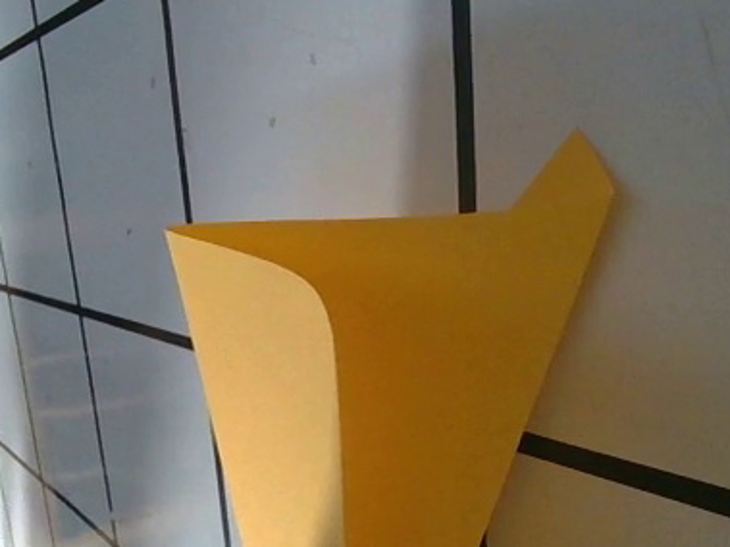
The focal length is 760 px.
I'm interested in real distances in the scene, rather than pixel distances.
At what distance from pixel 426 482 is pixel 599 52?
6.6 centimetres

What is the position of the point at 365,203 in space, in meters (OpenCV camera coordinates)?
(0.000, -0.013, 0.148)

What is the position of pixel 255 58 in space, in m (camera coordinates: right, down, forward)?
(-0.024, -0.046, 0.170)

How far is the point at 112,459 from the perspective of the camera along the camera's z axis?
286 millimetres

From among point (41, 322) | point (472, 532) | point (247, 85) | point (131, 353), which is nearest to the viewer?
point (472, 532)

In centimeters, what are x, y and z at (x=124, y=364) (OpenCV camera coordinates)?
(-8.4, 3.2, 26.0)

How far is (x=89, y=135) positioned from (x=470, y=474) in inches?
7.38

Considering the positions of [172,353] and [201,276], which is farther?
[172,353]

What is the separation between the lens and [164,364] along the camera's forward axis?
0.762 ft

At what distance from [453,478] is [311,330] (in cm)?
3.2

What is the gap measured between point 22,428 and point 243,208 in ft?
0.906

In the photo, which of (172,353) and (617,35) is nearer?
(617,35)

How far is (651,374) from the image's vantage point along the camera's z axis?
106mm

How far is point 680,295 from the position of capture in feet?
0.334

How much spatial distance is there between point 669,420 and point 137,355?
18.5 cm

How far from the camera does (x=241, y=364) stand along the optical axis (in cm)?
13.4

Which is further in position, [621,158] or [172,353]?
[172,353]

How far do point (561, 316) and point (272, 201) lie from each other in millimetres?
81

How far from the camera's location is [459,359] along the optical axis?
111 millimetres

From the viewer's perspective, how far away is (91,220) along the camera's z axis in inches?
10.23

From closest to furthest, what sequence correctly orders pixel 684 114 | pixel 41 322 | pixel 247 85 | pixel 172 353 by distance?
pixel 684 114
pixel 247 85
pixel 172 353
pixel 41 322

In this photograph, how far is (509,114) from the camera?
11.9 cm

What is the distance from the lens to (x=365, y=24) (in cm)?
14.1
